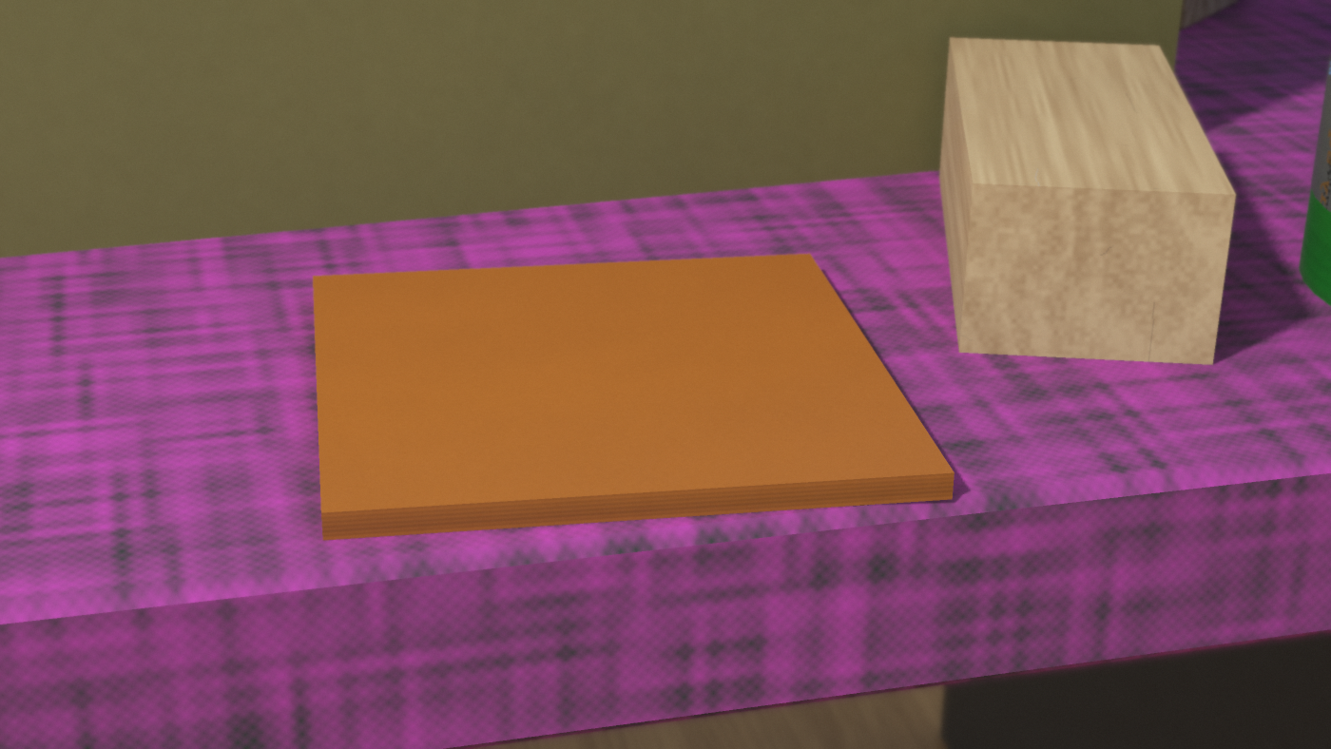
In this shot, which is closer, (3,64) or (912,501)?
(912,501)

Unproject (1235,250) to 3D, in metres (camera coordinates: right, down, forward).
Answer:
(0.101, -0.022, 0.364)

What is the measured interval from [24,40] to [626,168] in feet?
0.36

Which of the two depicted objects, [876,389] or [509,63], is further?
[509,63]

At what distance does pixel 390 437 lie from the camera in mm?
280

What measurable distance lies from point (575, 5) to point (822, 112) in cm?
5.4

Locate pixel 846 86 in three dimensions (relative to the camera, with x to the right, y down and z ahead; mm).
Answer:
(34, -55, 388)

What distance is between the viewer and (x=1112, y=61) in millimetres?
373

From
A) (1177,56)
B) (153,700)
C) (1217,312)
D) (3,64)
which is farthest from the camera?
(1177,56)

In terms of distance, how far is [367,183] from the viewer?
0.37 m

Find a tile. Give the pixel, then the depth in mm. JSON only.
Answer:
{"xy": [603, 397], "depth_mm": 293}

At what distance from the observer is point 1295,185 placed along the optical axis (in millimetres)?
397

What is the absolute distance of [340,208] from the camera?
36.6 cm

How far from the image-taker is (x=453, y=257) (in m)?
0.35

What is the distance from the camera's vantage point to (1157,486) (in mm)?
282

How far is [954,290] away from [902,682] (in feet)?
0.26

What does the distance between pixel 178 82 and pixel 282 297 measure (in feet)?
0.14

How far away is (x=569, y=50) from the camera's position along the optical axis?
14.49 inches
